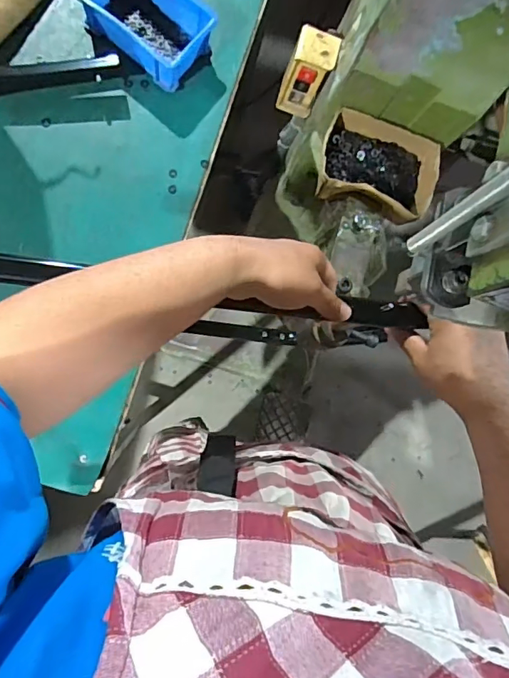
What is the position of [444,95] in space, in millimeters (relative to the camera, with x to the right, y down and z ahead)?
(201, -257, 513)

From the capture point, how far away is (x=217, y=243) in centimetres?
35.5

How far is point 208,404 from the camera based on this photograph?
4.556 ft

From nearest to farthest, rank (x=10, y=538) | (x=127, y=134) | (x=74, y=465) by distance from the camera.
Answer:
1. (x=10, y=538)
2. (x=74, y=465)
3. (x=127, y=134)

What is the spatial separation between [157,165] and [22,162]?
0.524ft

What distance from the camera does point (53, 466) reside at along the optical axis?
1.780ft

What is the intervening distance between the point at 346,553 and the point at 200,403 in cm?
116.7

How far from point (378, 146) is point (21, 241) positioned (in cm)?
45.4

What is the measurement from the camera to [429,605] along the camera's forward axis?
0.221m

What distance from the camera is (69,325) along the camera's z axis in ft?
0.935

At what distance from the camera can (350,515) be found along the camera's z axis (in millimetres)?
383

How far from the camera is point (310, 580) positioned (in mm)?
216

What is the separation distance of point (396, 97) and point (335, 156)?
0.098 metres

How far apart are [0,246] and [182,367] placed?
32.67 inches

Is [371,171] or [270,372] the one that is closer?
[371,171]

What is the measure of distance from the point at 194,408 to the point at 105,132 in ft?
2.939

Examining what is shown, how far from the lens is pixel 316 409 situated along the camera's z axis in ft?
4.645

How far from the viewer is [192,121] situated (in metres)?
0.630

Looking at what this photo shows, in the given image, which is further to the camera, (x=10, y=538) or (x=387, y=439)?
(x=387, y=439)

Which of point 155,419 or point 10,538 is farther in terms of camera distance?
point 155,419

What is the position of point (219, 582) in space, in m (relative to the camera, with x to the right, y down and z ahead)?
(-0.015, 0.101, 0.201)

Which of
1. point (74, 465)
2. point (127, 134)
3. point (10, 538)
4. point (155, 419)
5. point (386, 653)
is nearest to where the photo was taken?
point (386, 653)

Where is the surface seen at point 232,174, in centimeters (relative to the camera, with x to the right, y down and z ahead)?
(-6.4, -48.3, 142.2)
